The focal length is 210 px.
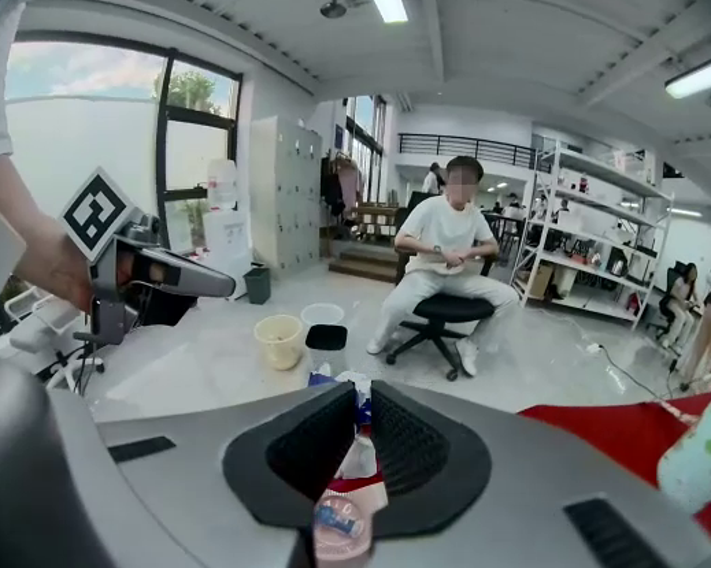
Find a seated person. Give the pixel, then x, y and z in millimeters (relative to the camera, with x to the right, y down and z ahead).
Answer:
[450, 268], at (557, -88, 1146)

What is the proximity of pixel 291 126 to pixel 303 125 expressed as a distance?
10.84 inches

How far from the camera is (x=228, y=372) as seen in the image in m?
1.089

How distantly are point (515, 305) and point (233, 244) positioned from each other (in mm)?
2279

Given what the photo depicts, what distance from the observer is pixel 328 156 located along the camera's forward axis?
2788 millimetres

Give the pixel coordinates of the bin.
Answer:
[334, 526]

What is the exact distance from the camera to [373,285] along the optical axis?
2442mm

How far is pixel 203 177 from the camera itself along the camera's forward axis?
6.134 feet

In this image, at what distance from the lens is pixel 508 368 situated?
1166 millimetres

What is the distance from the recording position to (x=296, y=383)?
1.075 meters

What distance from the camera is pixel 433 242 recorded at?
113.6 cm

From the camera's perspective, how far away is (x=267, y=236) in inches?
88.68

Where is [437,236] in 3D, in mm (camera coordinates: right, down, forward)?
(470, -275, 1113)

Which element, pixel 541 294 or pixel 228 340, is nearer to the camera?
pixel 228 340

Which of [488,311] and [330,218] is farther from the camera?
[330,218]

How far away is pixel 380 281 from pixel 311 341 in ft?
5.285

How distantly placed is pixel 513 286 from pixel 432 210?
2.274 metres

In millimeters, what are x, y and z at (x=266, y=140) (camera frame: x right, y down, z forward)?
(-974, -1543, 1866)

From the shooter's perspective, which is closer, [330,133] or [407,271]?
[407,271]
